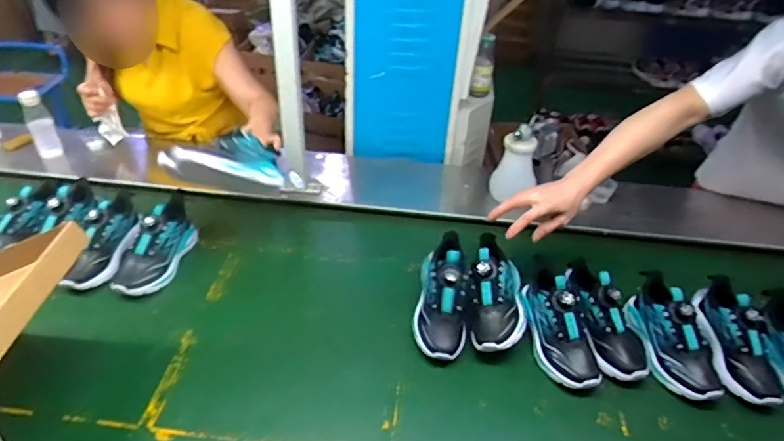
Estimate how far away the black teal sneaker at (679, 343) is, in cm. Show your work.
Edges: (639, 272), (704, 401)
True size across the view ≈ 26.0 cm
Size in pixels = √((704 - 639)² + (401 - 272)²) = 144 px
Focal length ≈ 520 px
Distance = focal length · true size / size in pixels = 520 · 26.0 / 144 = 93.9 cm
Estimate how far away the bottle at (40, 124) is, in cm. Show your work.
Edges: (25, 90), (55, 157)
True size across the view ≈ 18.8 cm
Size in pixels = √((55 - 25)² + (157 - 90)²) = 73 px
Distance = focal length · true size / size in pixels = 520 · 18.8 / 73 = 133.9 cm
